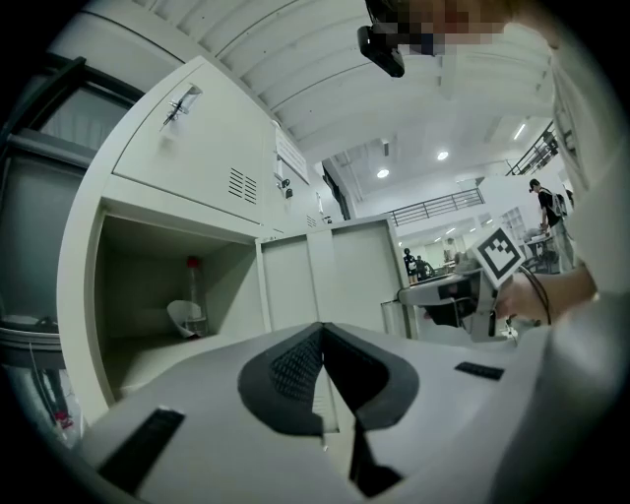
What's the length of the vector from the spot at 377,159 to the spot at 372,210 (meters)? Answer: About 2.12 m.
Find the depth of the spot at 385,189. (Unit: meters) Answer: 5.83 m from the camera.
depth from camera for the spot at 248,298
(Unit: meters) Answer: I'd estimate 0.30 m.
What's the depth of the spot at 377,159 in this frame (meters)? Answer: Approximately 4.48 m.
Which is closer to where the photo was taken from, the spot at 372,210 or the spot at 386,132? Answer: That would be the spot at 386,132.
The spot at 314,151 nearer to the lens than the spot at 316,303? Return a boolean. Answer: False
